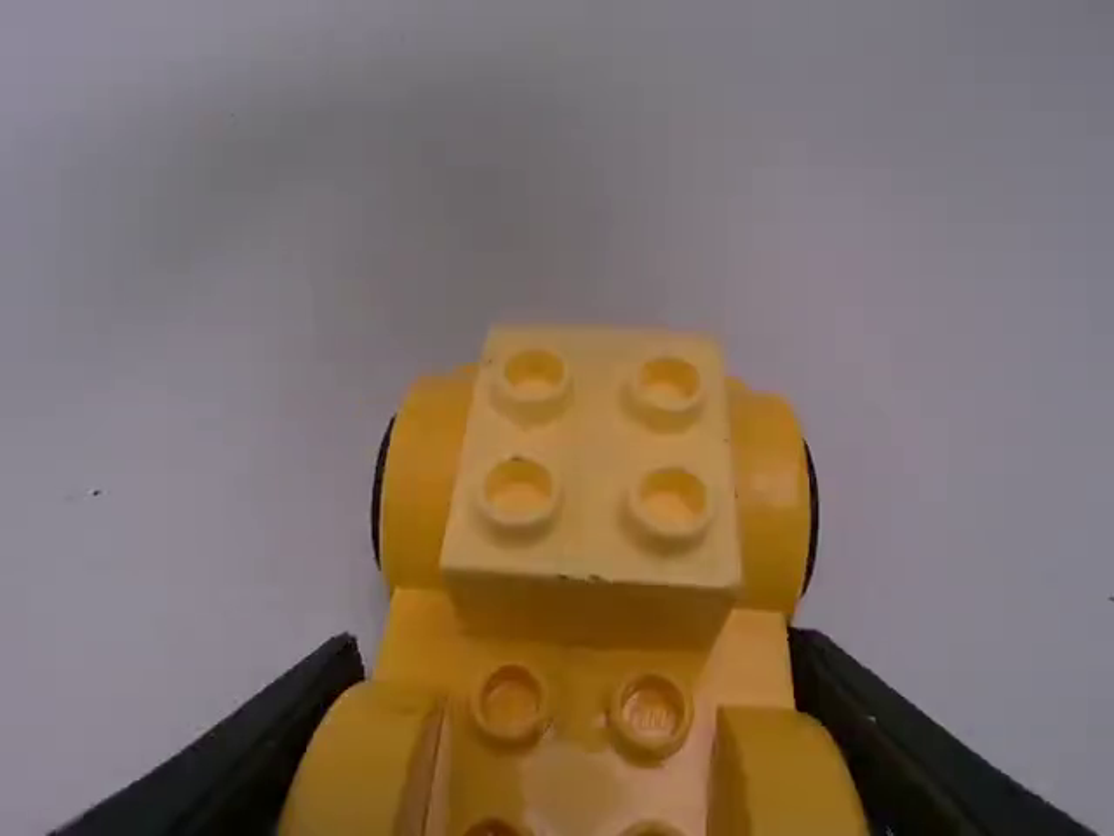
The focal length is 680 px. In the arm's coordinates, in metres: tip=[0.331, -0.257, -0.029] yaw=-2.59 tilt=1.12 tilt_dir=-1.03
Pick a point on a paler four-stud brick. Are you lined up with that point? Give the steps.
Paler four-stud brick: at (596, 457)
Spot straight below the gripper: (575, 671)
Error right in the picture: about 0.002 m
Error up in the picture: about 0.014 m
Picture right, in the arm's axes = (cos(yaw), sin(yaw)) = (cos(-2.59), sin(-2.59)) = (-0.852, -0.524)
Picture up, in the arm's axes = (-sin(yaw), cos(yaw)) = (0.524, -0.852)
Move = error right * picture right + error up * picture up = 0.002 * (-0.852, -0.524) + 0.014 * (0.524, -0.852) = (0.006, -0.013) m
Target = tip + move = (0.331, -0.257) + (0.006, -0.013) = (0.337, -0.270) m
Length of the move = sqrt(0.006^2 + (-0.013)^2) = 0.014 m
Lined up (within 0.02 m)? 0.014 < 0.02, so yes
